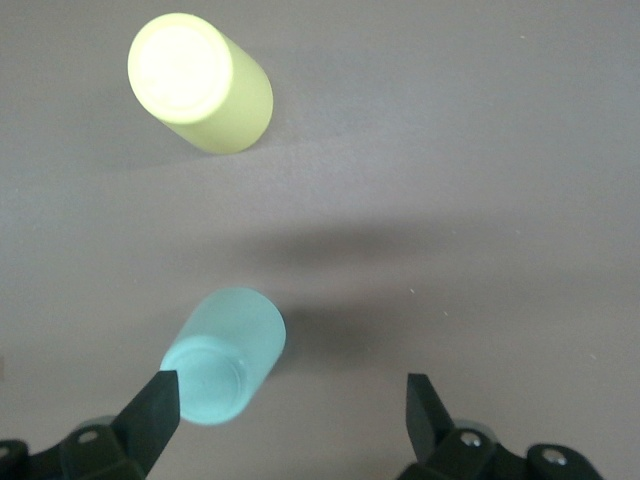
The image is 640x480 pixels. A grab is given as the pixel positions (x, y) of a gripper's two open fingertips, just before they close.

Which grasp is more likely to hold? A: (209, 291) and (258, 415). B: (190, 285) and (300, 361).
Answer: A

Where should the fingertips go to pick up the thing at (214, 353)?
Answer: [[173, 314], [279, 383]]

